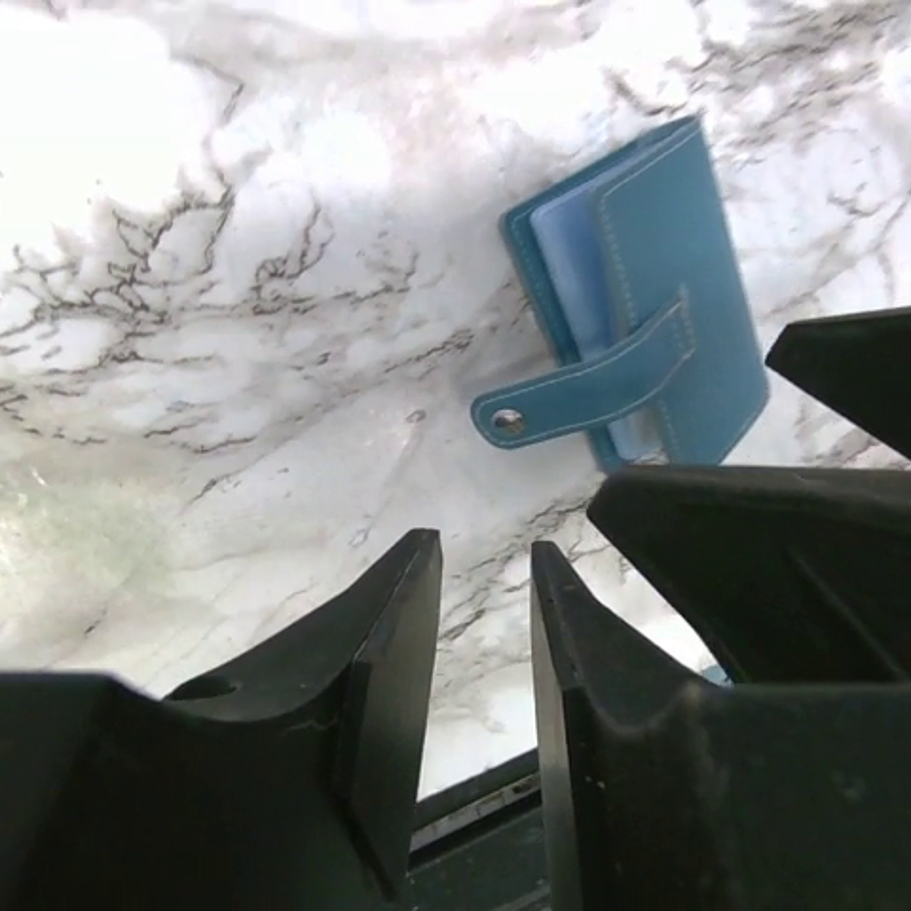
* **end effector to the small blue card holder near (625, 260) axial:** 99 mm
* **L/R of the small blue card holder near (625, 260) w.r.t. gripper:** right
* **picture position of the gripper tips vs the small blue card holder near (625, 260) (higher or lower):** lower
